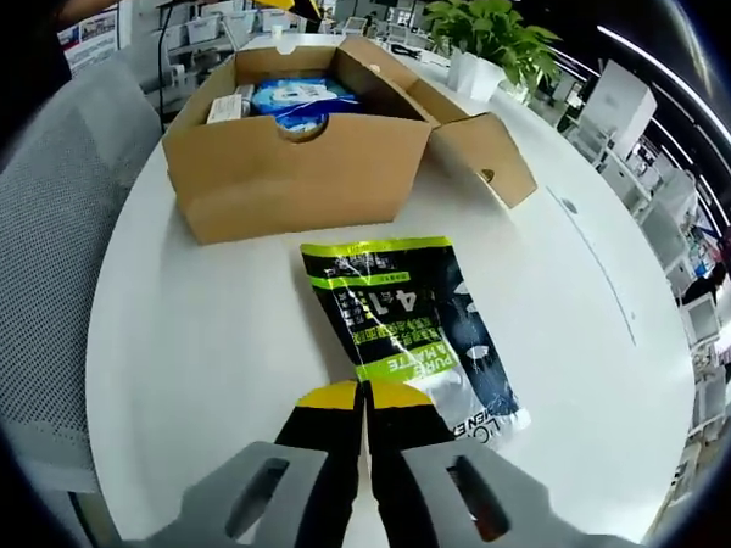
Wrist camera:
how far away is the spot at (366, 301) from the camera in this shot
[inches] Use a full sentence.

Seen from the camera, the spot at (366, 301) lies at a depth of 5.8 inches.

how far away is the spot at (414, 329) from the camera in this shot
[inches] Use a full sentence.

Seen from the camera, the spot at (414, 329) lies at a depth of 5.7 inches.

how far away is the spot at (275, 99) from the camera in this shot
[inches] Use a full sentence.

Seen from the camera, the spot at (275, 99) lies at a depth of 8.9 inches.

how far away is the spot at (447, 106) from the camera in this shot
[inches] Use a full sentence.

Seen from the camera, the spot at (447, 106) lies at a depth of 11.9 inches.

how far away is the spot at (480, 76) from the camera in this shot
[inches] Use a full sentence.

Seen from the camera, the spot at (480, 76) lies at a depth of 18.5 inches.

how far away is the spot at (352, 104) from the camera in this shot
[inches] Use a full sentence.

Seen from the camera, the spot at (352, 104) lies at a depth of 8.2 inches.

